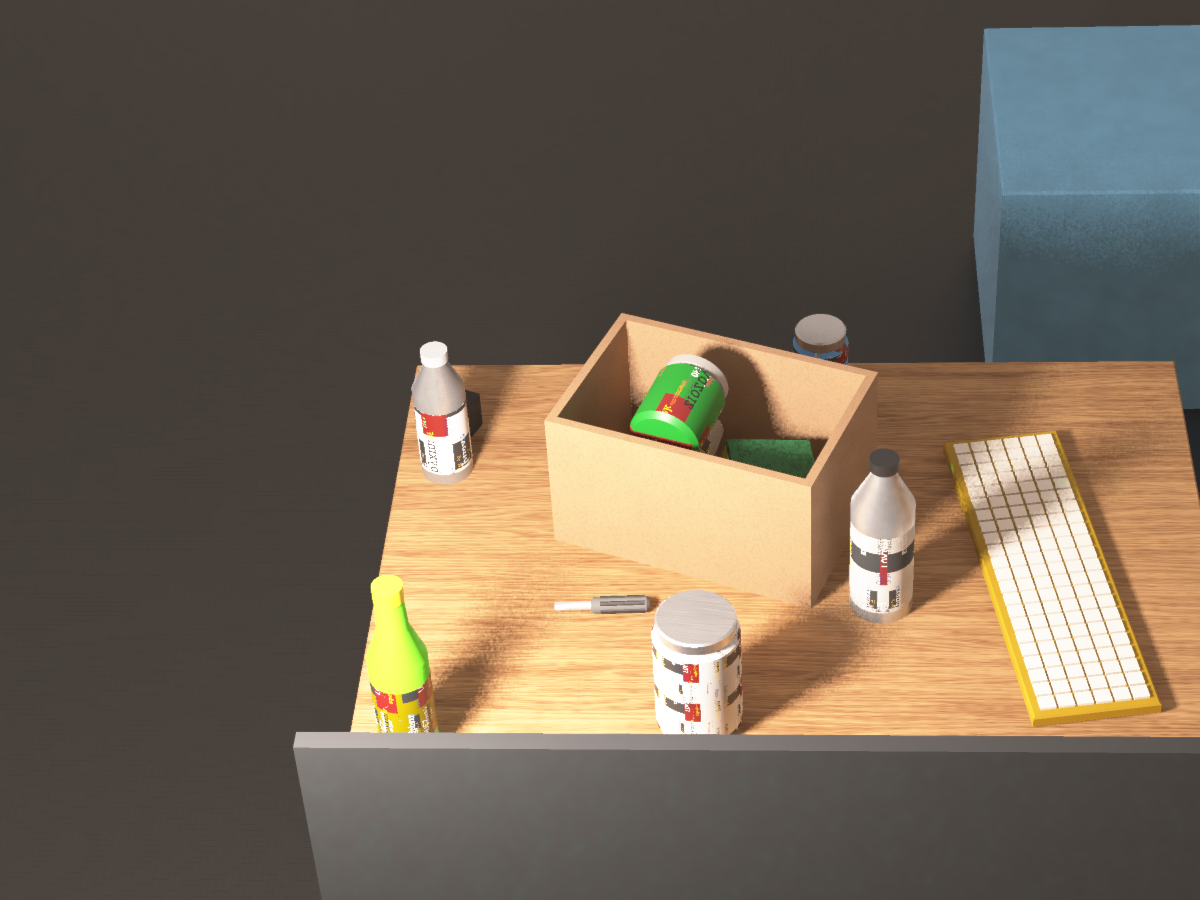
Q: Is the camera more than 1m away from the jar at (697, 664)? (Y/N)
A: Y.
Q: What distance separates the bottle at (441, 418) from the camera?
A: About 2.82m.
Q: How far is the keyboard at (1049, 581) from where the picture was taken?
A: About 2.68m.
Q: How far apart, point to point, are the keyboard at (1049, 581) and the spot at (663, 536)?
A: About 0.41m.
Q: depth from camera for the spot at (663, 536)
A: About 2.72m.
